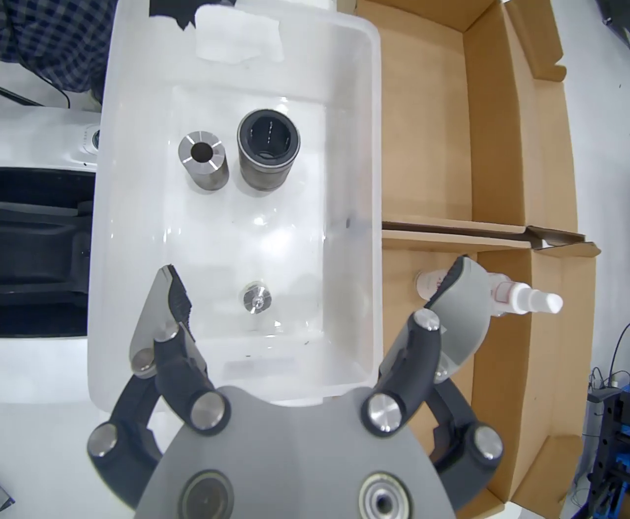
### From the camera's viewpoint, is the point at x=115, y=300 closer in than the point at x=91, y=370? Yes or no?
no

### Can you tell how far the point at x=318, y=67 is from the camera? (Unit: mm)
224 mm

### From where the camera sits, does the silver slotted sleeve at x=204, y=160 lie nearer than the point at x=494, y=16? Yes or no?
yes

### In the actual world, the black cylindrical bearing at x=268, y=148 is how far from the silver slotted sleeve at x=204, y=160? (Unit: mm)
60 mm

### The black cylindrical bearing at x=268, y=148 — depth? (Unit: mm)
225 mm

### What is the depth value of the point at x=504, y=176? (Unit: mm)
276 mm

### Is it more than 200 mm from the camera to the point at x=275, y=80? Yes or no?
yes

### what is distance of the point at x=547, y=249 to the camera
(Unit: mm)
253 mm

